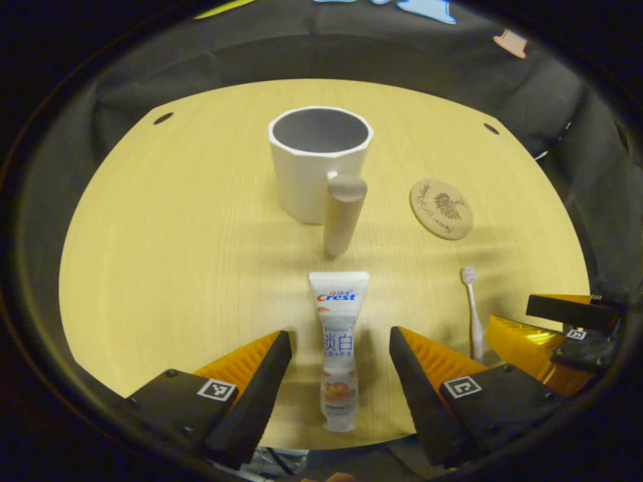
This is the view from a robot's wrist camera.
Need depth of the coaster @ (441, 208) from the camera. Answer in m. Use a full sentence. From the viewpoint of this photo, the coaster @ (441, 208) is 0.286m away.
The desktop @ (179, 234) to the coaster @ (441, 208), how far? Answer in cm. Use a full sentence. A straight line from the desktop @ (179, 234) to the coaster @ (441, 208) would be 38.1cm long.
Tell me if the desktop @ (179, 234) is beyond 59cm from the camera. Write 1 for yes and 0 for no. 0
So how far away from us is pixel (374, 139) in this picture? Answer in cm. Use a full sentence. The estimated depth of pixel (374, 139) from the camera is 34.1cm.
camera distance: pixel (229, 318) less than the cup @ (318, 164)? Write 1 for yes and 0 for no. 0
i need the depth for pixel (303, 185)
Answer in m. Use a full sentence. Pixel (303, 185) has a depth from the camera of 0.197m.
